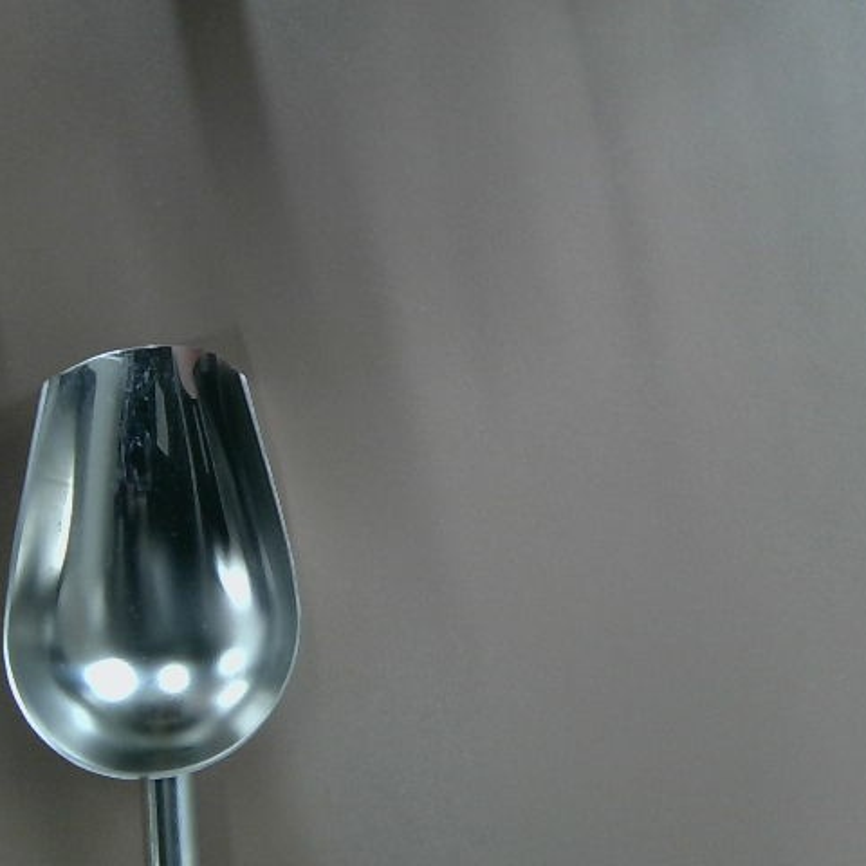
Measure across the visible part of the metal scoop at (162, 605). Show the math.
Real size: about 9.7 cm
Endpoints: (6, 605), (298, 605)
Size in pixels = 298 - 6 = 292 px
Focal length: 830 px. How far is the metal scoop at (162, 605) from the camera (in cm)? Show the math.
Depth = focal length * real size / size in pixels = 830 * 9.7 / 292 = 27.6 cm
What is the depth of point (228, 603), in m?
0.285
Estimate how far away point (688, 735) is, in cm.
34.1
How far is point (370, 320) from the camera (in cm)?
31.5
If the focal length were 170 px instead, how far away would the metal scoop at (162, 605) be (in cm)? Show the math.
Depth = focal length * real size / size in pixels = 170 * 9.7 / 292 = 5.6 cm
